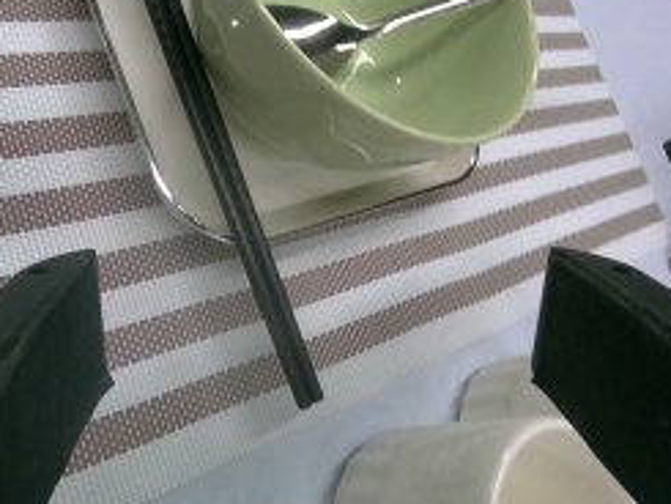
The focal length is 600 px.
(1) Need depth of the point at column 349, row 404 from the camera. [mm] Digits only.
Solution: 209
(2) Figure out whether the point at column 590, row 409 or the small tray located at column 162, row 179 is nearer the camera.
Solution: point at column 590, row 409
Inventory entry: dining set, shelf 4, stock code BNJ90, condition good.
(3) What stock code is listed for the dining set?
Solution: BNJ90
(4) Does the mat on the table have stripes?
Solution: Yes, the mat has stripes.
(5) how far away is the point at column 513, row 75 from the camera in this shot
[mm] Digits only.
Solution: 211
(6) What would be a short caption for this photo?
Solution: Table setting seen between gripper fingers
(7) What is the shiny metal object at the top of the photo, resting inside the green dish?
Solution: It is a spoon.
